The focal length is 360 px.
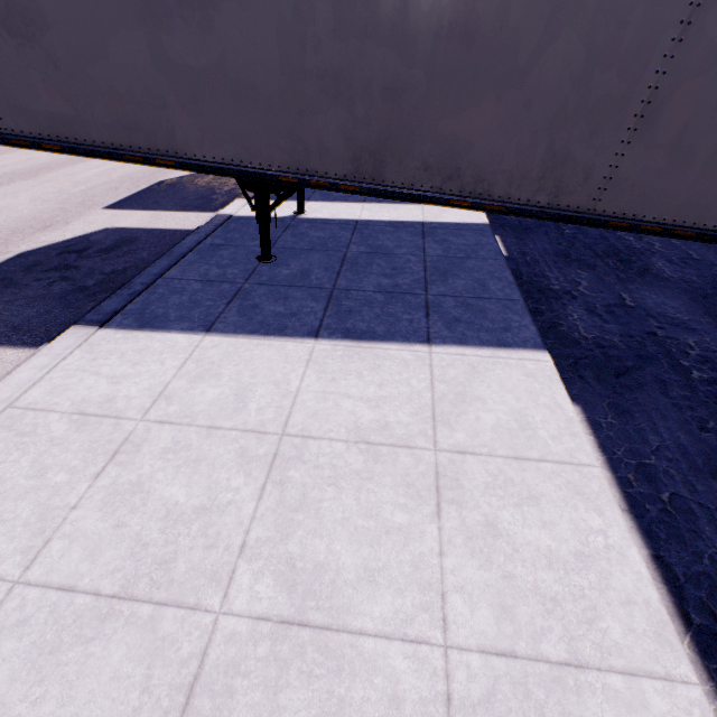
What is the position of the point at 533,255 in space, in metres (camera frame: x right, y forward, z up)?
(3.46, 7.07, 2.02)

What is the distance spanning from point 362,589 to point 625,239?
31.3 ft

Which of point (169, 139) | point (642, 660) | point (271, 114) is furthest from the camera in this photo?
point (169, 139)

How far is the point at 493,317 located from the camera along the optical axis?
4332 millimetres

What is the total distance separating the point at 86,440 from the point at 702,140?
21.9ft

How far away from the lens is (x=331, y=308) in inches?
176

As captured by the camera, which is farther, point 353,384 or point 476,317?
point 476,317

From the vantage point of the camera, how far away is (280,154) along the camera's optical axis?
4410 mm

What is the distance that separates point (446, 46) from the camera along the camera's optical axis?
3.61 meters

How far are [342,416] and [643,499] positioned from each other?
272 centimetres

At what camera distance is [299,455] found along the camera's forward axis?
2812 millimetres

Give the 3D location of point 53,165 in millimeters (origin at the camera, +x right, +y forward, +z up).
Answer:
(-9946, 11680, 6296)

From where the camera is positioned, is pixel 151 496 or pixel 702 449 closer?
pixel 151 496

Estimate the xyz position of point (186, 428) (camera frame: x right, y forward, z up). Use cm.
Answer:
(-145, 301, -59)

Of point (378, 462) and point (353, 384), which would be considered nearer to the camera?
point (378, 462)

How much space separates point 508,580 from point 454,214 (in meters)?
6.71

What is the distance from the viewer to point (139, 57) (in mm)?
3967

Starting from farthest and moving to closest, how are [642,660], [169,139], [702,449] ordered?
[169,139] > [702,449] > [642,660]

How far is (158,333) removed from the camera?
160 inches

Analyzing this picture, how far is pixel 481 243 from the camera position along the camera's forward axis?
609cm

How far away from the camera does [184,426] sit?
3.03 metres

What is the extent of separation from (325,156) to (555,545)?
14.8 feet

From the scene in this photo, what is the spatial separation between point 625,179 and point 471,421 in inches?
139
